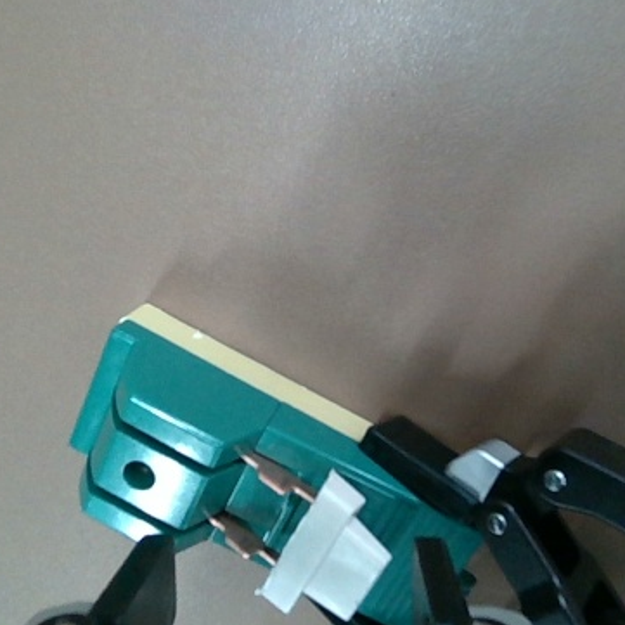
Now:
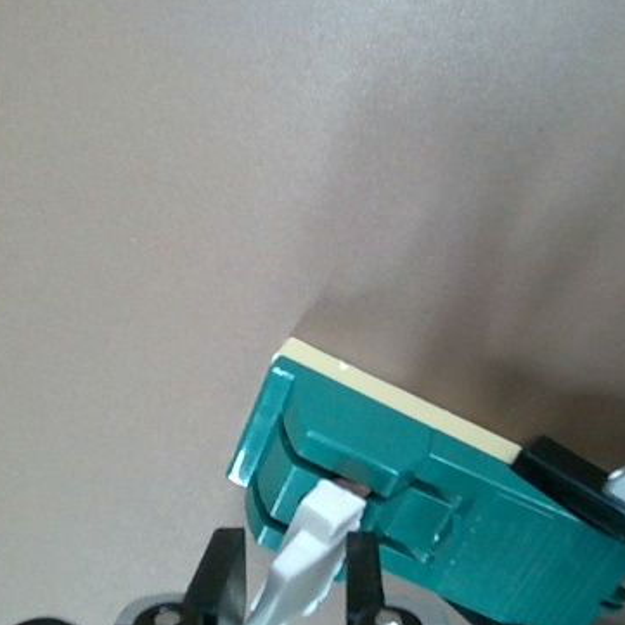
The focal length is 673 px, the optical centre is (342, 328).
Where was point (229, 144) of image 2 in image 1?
[83, 97]
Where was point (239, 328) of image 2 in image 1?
[95, 291]
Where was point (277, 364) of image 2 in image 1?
[121, 328]
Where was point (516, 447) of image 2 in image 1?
[366, 424]
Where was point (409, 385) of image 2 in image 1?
[264, 357]
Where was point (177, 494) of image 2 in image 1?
[34, 464]
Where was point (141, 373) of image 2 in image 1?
out of view
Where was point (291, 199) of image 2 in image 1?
[147, 158]
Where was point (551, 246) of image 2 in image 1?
[408, 218]
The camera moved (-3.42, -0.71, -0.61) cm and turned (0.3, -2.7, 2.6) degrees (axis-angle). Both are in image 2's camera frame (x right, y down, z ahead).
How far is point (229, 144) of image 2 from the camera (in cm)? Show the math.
Match in image 1: (83, 97)
Lens distortion: small
Corrected for the turn = (83, 97) rotated by (-0.3, 2.7, -2.6) degrees = (109, 116)
Disparity in x = 109 - 229 = -120 px
Pixels from centre = 109 - 342 = -233 px
Depth = (focal length × move right - pixels from centre × move ahead) / disparity = (673 × (-3.42) - (-233) × (-0.61)) / (-120) = (-2301.66 - 142.13) / (-120) = -2443.79 / (-120) = 20.4 cm
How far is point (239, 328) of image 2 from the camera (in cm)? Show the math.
Match in image 1: (95, 291)
Lens distortion: small
Corrected for the turn = (95, 291) rotated by (-0.3, 2.7, -2.6) degrees = (129, 305)
Disparity in x = 129 - 239 = -110 px
Pixels from centre = 129 - 342 = -213 px
Depth = (focal length × move right - pixels from centre × move ahead) / disparity = (673 × (-3.42) - (-213) × (-0.61)) / (-110) = (-2301.66 - 129.93) / (-110) = -2431.59 / (-110) = 22.1 cm
